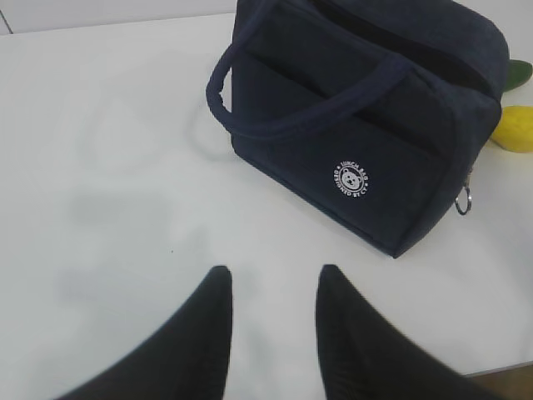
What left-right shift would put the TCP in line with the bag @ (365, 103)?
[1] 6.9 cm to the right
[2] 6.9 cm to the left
1
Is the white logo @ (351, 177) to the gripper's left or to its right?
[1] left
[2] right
2
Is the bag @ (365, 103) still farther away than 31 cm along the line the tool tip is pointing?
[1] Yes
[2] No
2
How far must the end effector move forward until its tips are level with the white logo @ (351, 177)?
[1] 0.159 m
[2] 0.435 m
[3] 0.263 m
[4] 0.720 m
3
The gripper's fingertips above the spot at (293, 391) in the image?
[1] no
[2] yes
2
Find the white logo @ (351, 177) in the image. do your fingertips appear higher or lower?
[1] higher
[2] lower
2
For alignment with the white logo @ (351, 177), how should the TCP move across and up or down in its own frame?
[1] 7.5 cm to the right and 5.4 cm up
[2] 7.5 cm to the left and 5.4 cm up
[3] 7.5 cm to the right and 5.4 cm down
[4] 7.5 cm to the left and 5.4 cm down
3
